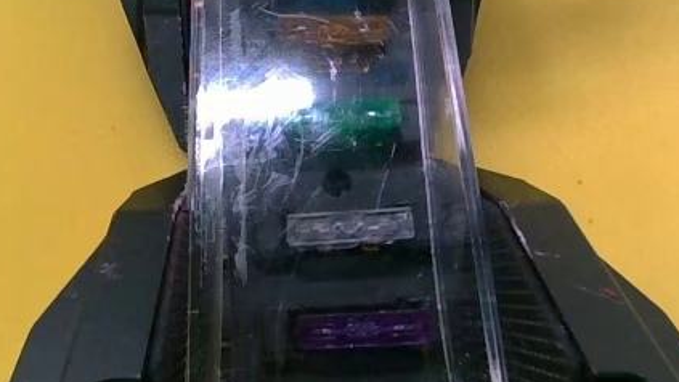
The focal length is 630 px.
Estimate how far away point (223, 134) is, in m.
0.09
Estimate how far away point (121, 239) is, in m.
0.08
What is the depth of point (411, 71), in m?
0.09
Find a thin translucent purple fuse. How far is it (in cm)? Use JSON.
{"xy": [387, 326], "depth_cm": 7.8}
